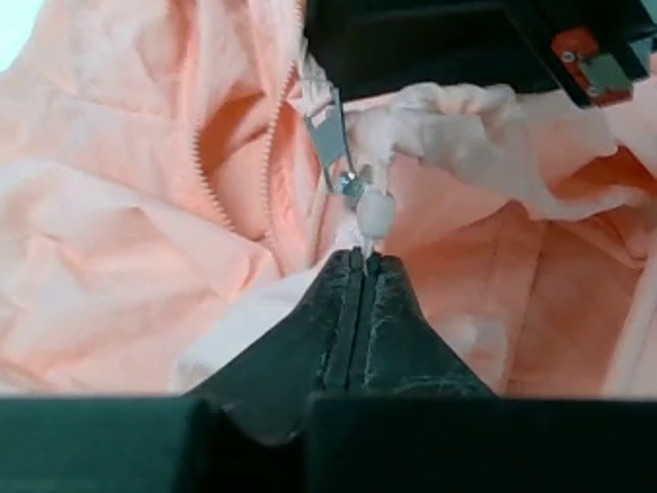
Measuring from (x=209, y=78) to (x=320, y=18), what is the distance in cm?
22.3

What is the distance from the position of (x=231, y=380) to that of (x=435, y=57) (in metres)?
0.113

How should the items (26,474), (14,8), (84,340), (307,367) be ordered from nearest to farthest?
(26,474)
(307,367)
(84,340)
(14,8)

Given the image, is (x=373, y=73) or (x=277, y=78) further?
(x=277, y=78)

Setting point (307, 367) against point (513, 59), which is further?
point (513, 59)

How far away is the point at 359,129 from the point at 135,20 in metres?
0.251

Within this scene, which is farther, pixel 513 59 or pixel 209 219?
pixel 209 219

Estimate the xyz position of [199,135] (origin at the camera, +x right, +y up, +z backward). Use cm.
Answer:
(-6.4, 5.6, -38.9)

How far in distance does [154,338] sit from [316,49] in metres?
0.224

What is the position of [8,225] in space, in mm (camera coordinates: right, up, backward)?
(-158, 12, -395)

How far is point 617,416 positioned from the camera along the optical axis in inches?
1.33

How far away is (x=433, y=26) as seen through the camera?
167mm

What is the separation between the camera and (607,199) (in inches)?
12.64

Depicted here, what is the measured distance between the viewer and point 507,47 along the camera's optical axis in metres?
0.165

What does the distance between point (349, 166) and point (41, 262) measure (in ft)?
0.812

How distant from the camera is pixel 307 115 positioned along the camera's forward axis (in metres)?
0.200

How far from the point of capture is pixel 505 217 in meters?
0.366

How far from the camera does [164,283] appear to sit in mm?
375

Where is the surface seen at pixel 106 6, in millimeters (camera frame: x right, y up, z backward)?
(-116, 126, -404)

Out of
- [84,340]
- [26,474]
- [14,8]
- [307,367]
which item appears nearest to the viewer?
[26,474]

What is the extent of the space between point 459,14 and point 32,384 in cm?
28.0

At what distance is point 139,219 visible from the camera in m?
0.378

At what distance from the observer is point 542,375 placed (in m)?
0.362
